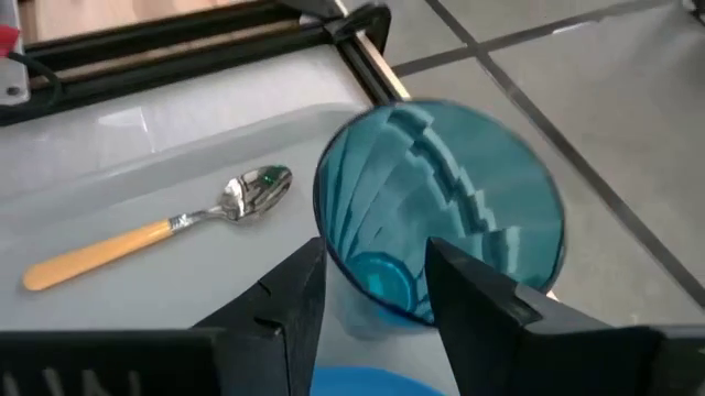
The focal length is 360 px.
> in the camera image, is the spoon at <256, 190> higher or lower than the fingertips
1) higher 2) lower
1
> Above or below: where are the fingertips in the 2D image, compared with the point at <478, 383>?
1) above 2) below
1
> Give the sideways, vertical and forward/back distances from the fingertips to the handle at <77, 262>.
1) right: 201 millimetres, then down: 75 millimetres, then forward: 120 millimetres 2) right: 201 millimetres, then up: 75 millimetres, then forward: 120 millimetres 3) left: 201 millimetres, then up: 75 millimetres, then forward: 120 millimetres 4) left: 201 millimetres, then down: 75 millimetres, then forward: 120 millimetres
4
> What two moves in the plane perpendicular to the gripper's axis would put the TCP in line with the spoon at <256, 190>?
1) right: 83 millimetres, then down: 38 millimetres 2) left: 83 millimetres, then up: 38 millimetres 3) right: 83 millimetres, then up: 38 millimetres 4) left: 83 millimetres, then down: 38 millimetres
4
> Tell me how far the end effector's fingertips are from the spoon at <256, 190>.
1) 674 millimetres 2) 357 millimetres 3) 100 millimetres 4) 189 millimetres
4
